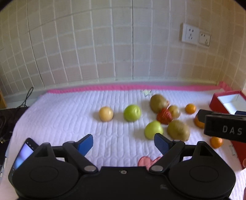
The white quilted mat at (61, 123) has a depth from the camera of 30.2 cm.
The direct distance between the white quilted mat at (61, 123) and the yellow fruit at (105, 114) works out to 13.9 cm.
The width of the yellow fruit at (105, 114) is 4.4 cm.
